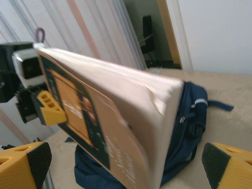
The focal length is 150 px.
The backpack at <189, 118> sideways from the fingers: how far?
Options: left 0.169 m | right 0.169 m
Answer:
right 0.169 m
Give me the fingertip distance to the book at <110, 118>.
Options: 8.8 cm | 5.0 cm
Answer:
5.0 cm
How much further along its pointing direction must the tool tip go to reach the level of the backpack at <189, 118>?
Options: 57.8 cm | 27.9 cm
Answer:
27.9 cm
